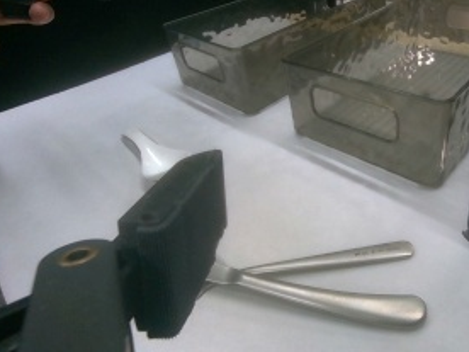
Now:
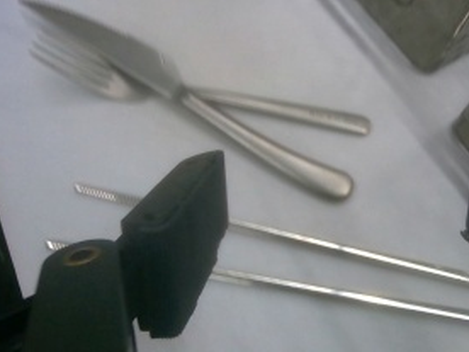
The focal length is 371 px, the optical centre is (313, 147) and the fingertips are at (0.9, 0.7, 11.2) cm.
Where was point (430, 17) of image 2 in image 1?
[419, 144]
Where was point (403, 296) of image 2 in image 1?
out of view
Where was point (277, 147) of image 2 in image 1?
[339, 295]
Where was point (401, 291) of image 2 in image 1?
out of view
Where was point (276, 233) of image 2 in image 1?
out of view
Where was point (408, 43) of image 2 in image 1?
[409, 170]
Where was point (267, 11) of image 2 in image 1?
[283, 186]
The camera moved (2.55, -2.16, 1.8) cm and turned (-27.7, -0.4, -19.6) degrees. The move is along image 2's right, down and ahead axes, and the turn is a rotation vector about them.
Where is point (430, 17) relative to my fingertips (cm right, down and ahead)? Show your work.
Same point in image 1: (419, 144)
Lens distortion: small
With the camera's turn undone = (419, 144) rotated by (27.7, 0.4, 19.6) degrees = (460, -4)
Shift in x = 460 - 430 = 30 px
Pixels from centre = 460 - 313 = 147 px
Depth = (focal length * move right - pixels from centre * move ahead) / shift = (371 * 2.55 - 147 * 1.8) / 30 = (946.05 - 264.6) / 30 = 681.45 / 30 = 22.7 cm
Right of the camera = (x - centre x) * depth / focal length = (430 - 313) * 22.7 / 371 = 7.2 cm
Down from the camera = (y - centre y) * depth / focal length = (17 - 147) * 22.7 / 371 = -8.0 cm
Offset = (right, down, depth) - fingertips = (7.2, -8.0, 22.7) - (0.9, 0.7, 11.2) = (6.3, -8.7, 11.5) cm
Would closing now pinch that exact spot? no
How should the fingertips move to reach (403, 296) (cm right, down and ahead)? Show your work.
Same point in image 1: out of view, so can't triangulate
Depth ~ 18.8 cm
Right of the camera = (x - centre x) * depth / focal length = (403 - 313) * 18.8 / 371 = 4.6 cm
Down from the camera = (y - centre y) * depth / focal length = (296 - 147) * 18.8 / 371 = 7.6 cm
Offset = (right, down, depth) - fingertips = (4.6, 7.6, 18.8) - (0.9, 0.7, 11.2) = (3.7, 6.9, 7.6) cm
Would closing now pinch that exact spot? no
